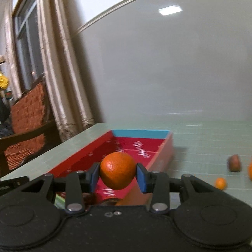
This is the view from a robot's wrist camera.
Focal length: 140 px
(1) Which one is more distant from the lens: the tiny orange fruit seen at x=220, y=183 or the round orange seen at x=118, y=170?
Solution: tiny orange fruit
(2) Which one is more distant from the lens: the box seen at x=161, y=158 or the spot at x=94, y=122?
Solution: spot at x=94, y=122
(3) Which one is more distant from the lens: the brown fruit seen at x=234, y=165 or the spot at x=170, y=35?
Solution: spot at x=170, y=35
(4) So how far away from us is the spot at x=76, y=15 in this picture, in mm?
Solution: 640
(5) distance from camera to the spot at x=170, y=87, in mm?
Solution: 514
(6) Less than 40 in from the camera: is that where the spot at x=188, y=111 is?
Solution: Yep.
